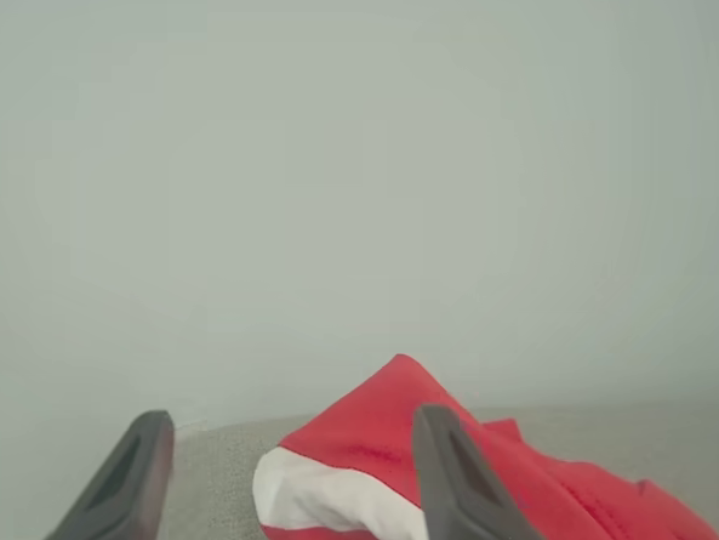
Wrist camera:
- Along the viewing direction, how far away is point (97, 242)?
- 18.6in
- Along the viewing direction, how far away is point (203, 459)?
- 13.8in
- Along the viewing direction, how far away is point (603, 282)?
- 23.7in
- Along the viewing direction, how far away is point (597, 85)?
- 20.2in
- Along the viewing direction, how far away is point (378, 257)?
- 21.1in
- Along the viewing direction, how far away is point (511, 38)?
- 19.0in
